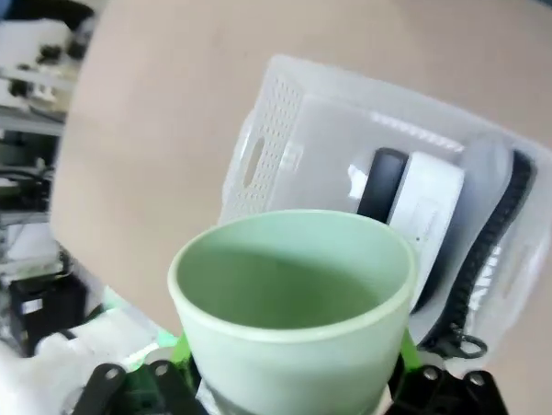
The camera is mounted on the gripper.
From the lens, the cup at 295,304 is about one hundred thirty-seven millimetres away.
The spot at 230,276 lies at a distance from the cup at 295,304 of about thirty-two millimetres.
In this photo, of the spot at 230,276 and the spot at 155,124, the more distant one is the spot at 155,124.
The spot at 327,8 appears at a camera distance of three hundred forty-eight millimetres.
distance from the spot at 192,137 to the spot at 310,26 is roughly two hundred eighteen millimetres
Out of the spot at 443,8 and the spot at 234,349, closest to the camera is the spot at 234,349.
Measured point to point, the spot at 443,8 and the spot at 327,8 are one hundred thirty-six millimetres apart.
